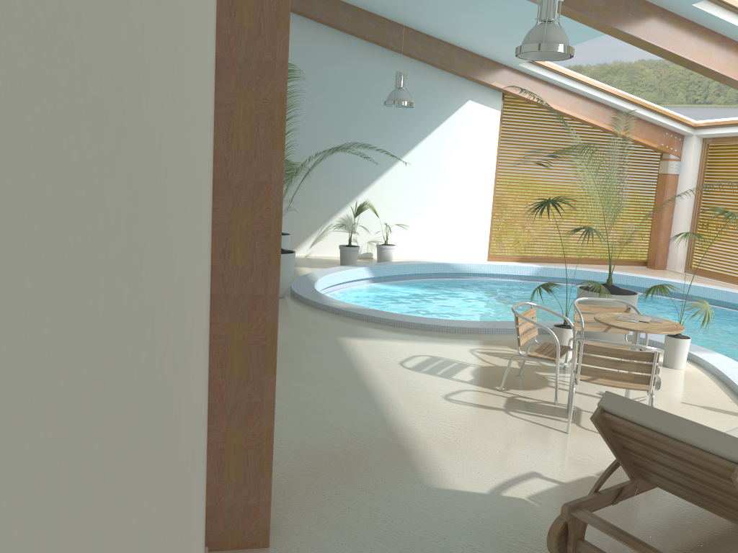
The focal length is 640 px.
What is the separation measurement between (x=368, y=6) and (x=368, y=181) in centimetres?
335

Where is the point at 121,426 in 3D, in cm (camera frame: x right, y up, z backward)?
(-17, -10, -43)

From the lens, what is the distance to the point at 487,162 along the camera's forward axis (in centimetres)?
1379

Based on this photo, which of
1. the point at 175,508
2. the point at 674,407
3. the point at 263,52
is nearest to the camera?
the point at 175,508

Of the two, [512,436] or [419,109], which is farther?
[419,109]

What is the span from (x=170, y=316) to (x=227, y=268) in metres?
2.04

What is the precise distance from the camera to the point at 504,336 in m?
7.52

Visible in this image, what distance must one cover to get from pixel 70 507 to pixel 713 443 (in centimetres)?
276

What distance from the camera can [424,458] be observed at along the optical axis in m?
4.14

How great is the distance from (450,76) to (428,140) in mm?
1376

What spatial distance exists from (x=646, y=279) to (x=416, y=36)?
667 cm

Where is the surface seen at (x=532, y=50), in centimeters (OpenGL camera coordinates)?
(140, 194, -548)

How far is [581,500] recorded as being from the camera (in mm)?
3025

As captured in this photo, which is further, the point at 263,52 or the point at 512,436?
the point at 512,436

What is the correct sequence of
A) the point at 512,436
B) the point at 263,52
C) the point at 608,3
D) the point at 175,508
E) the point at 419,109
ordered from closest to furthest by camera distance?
the point at 175,508 < the point at 263,52 < the point at 512,436 < the point at 608,3 < the point at 419,109

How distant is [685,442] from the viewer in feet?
8.65

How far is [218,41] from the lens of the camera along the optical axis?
8.64 ft

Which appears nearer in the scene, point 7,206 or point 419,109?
point 7,206

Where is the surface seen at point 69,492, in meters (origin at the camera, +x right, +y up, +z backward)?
(-0.14, -0.10, -0.29)

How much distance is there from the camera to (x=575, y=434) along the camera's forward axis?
15.4ft

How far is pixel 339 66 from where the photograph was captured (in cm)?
1280

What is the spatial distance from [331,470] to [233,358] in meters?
1.36

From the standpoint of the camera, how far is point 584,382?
19.5 feet
